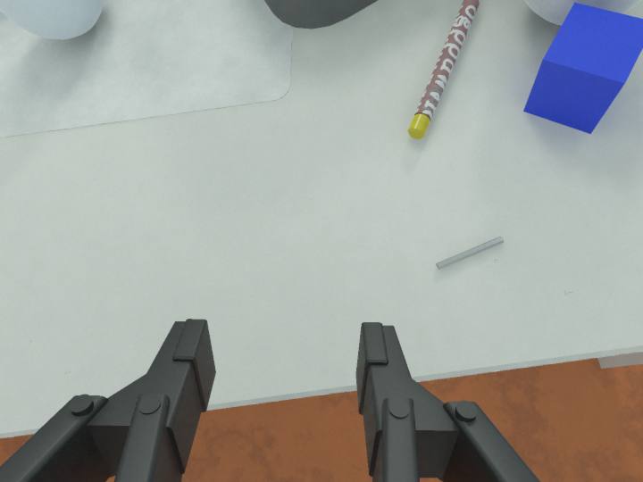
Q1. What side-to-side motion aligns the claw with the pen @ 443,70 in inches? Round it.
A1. right 3

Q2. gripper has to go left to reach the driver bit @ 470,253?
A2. No.

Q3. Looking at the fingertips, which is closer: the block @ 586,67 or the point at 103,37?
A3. block @ 586,67

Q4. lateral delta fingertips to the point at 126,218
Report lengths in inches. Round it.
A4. left 4

